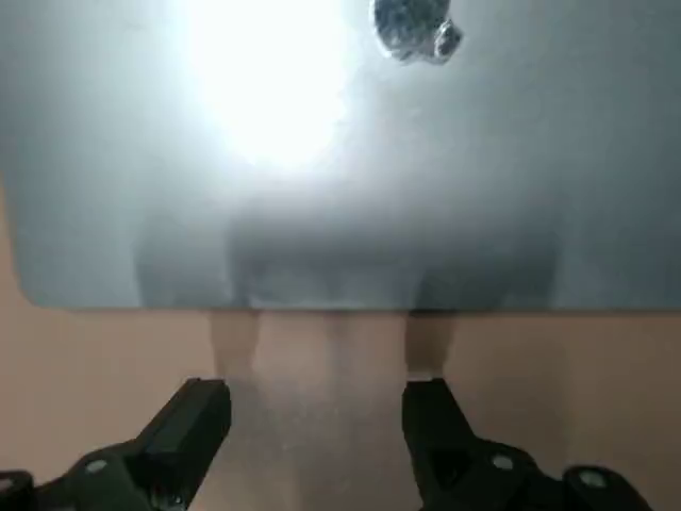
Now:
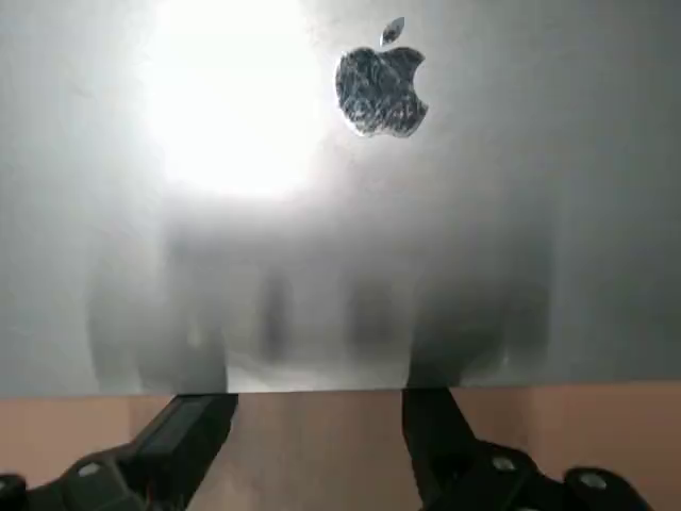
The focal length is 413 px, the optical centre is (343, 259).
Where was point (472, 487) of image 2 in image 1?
on the gripper
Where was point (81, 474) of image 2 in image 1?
on the gripper
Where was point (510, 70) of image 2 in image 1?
out of view
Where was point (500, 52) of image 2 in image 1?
out of view
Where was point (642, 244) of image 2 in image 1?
out of view
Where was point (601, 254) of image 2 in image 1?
out of view
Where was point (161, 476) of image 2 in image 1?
on the gripper
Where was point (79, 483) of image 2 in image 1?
on the gripper
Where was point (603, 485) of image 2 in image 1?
on the gripper
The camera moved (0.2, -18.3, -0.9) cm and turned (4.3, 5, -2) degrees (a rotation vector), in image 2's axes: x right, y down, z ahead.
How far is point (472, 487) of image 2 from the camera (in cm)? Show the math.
Same point in image 1: it moves with the camera, so can't triangulate
Estimated depth: about 8.1 cm
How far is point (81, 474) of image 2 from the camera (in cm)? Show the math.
Same point in image 1: it moves with the camera, so can't triangulate
Estimated depth: about 8.5 cm
